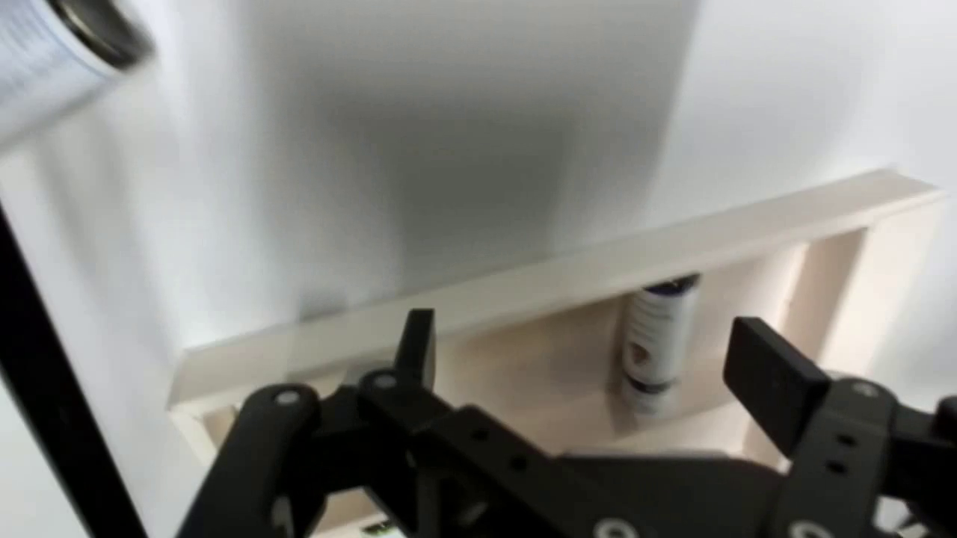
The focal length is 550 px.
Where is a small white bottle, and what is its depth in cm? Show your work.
Pixel: (659, 311)
Opposite edges: (623, 335), (687, 347)
Size in the image = sqrt((687 - 623)^2 + (347 - 335)^2) = 65 px
Real size ≈ 2.5 cm
Distance = focal length * real size / size in the image = 550 * 2.5 / 65 = 21.2 cm
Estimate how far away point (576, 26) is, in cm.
15.7
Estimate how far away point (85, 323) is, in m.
0.164
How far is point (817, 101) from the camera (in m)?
0.197
